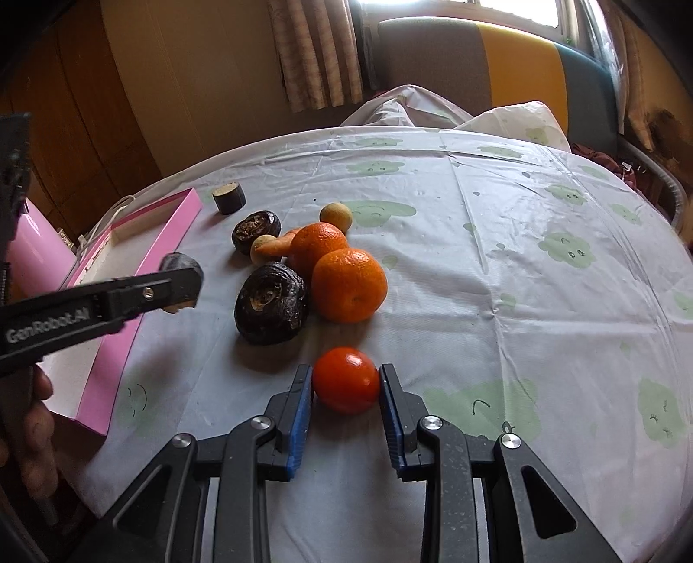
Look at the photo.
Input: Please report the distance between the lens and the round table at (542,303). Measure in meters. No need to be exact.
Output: 0.14 m
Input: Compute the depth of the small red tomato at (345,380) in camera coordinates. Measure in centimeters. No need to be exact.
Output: 11 cm
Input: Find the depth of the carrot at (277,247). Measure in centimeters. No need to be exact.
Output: 17 cm
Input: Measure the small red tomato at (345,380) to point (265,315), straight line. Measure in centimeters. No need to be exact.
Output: 6 cm
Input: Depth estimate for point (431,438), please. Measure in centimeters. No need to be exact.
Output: 7 cm
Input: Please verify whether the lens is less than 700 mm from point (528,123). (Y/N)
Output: Y
